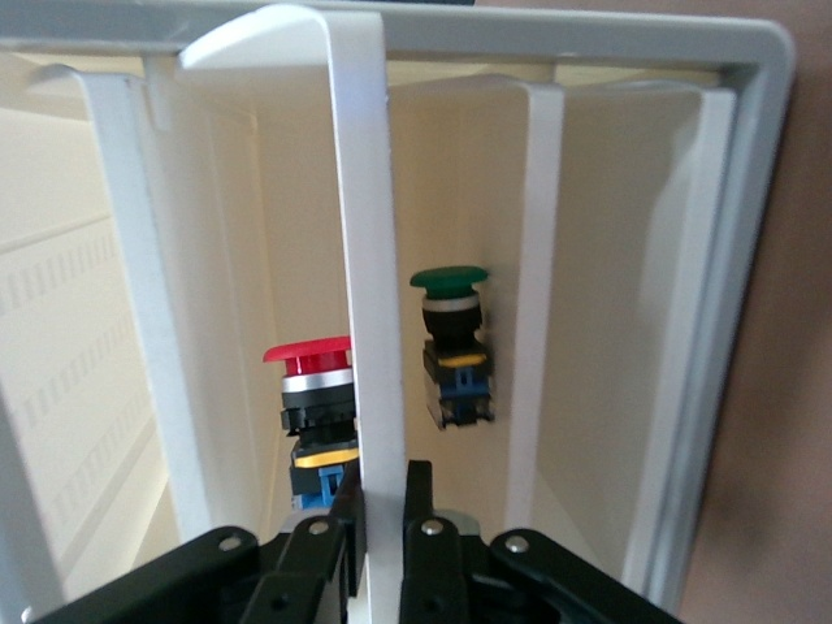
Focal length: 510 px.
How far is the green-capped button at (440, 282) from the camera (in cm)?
25.2
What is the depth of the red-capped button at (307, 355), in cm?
19.1
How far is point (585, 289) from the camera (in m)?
0.28
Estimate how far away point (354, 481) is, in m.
0.15
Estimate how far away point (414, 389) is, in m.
0.32
